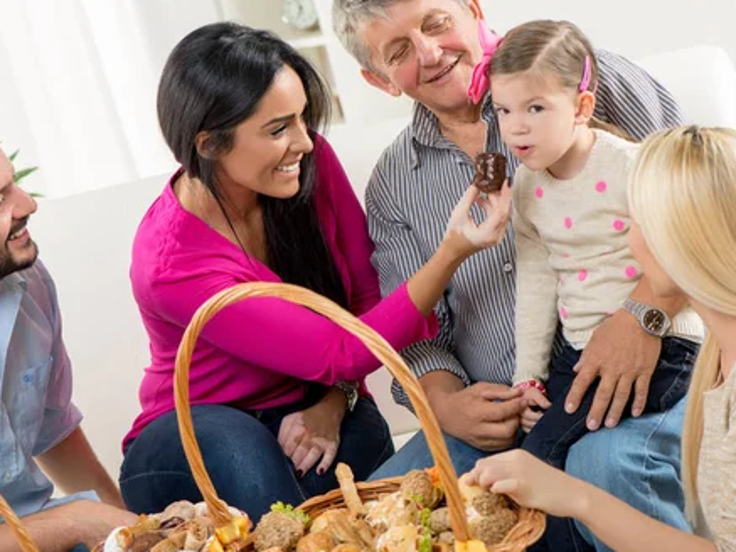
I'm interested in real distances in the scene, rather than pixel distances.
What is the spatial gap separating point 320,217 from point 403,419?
1.60ft

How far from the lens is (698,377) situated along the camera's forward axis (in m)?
1.51

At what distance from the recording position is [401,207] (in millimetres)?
2189

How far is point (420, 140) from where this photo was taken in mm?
2163

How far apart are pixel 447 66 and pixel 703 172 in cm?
77

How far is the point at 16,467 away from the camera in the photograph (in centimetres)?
213

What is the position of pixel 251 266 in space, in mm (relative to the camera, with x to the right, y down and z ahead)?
(-202, -16, 2164)

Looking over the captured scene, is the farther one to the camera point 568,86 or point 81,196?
point 81,196

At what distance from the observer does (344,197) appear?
229 cm

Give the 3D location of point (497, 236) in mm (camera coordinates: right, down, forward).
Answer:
(195, -59, 1883)

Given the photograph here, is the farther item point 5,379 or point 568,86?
point 5,379

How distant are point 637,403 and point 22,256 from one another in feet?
3.39

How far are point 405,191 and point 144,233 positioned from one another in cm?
46

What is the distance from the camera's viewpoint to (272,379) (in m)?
2.20

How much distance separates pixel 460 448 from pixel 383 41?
2.25 ft

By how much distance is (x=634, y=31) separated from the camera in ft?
10.0

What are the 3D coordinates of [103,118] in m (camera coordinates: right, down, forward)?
(-0.92, -0.55, 4.33)

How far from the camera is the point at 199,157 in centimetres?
211

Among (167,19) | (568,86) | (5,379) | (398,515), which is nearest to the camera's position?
(398,515)

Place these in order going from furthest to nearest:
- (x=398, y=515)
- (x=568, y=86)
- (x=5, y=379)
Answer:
1. (x=5, y=379)
2. (x=568, y=86)
3. (x=398, y=515)

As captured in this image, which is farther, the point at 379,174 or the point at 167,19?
the point at 167,19

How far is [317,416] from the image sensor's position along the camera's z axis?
7.14ft

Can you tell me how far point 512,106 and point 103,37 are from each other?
9.11 ft
